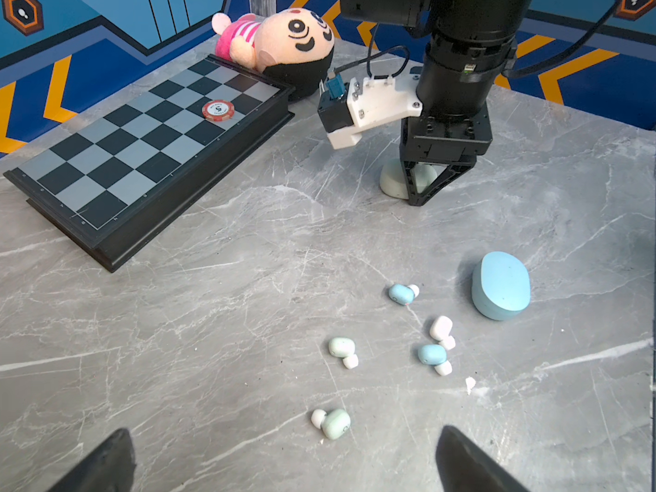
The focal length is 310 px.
Suppose someone pokes the chessboard located at (x=118, y=179) so it slides right in the picture; does it go toward the centre or away from the centre of the frame?
Toward the centre
Would the red chip located at (x=217, y=109) sit on the left once the photo is rotated through 180 degrees?
No
